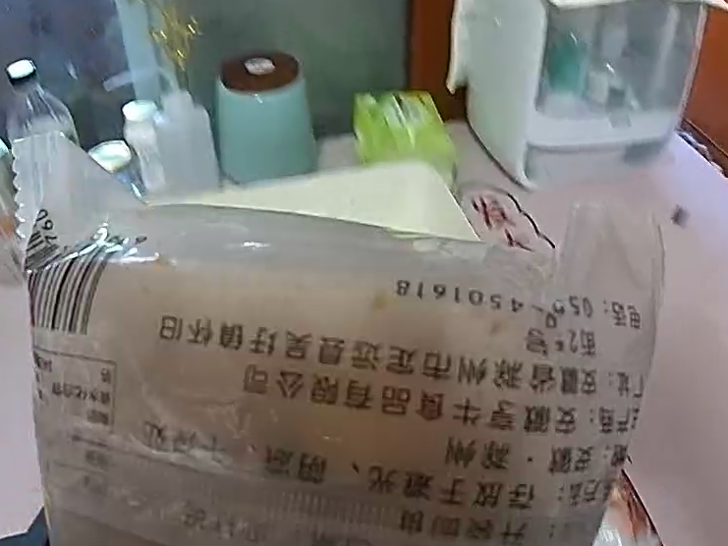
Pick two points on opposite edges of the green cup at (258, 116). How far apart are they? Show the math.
True size ≈ 10.3 cm
Edge pixels: (215, 124), (308, 108)
Size in the image = √((308 − 215)² + (124 − 108)²) = 94 px
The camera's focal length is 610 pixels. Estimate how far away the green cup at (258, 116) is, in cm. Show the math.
Distance = focal length × true size ÷ size in the image = 610 × 10.3 ÷ 94 = 66.8 cm
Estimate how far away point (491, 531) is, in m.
0.064
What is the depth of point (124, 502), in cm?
7.5
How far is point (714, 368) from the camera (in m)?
0.470
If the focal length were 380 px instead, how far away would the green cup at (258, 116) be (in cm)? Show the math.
Distance = focal length × true size ÷ size in the image = 380 × 10.3 ÷ 94 = 41.6 cm
